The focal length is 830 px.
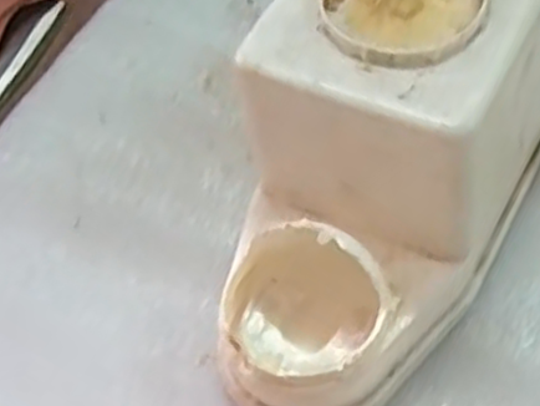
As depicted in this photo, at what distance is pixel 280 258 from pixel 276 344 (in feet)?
0.125

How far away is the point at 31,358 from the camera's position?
382 millimetres

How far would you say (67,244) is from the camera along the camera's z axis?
413mm

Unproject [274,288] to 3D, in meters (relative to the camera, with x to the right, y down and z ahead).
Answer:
(0.002, 0.037, 0.356)

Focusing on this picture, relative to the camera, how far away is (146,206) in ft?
1.386

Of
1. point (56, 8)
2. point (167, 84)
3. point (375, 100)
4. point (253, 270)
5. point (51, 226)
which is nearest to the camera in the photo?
point (375, 100)

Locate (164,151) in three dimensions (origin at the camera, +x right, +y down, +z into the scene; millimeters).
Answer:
(-52, -25, 439)

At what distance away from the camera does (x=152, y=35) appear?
0.485m

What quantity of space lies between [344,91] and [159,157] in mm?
162

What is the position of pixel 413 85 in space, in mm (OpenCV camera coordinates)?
(51, -42, 295)

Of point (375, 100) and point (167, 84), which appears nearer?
point (375, 100)

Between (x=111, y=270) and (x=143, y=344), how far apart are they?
0.142ft

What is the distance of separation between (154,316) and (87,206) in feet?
0.242

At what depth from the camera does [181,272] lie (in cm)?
39.7

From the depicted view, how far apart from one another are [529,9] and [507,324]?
0.135m

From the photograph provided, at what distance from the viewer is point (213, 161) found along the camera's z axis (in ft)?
1.416

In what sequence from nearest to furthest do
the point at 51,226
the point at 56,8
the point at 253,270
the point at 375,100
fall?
1. the point at 375,100
2. the point at 253,270
3. the point at 51,226
4. the point at 56,8

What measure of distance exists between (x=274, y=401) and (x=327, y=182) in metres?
0.091

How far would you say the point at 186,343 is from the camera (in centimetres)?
37.4

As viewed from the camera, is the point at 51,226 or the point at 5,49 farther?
the point at 5,49

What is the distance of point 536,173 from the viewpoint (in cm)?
39.2

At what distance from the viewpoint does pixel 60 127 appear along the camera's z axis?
1.479 ft

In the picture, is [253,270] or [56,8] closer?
[253,270]
